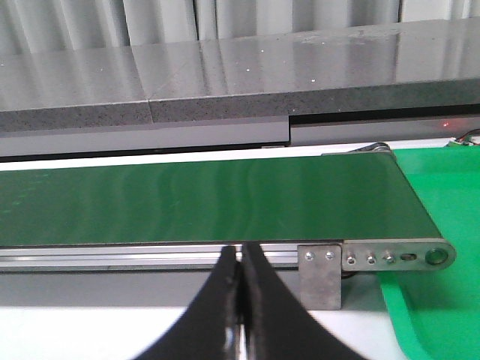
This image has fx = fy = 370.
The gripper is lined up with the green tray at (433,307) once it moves 15.8 centimetres right and 13.9 centimetres down.
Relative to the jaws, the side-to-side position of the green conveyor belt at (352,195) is 10.5 centimetres right.
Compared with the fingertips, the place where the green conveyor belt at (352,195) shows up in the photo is higher.
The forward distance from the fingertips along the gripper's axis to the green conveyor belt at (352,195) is 21.4 centimetres.
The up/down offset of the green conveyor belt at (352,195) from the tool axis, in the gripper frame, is 7.0 centimetres down.
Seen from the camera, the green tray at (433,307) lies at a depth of 30.3 centimetres.
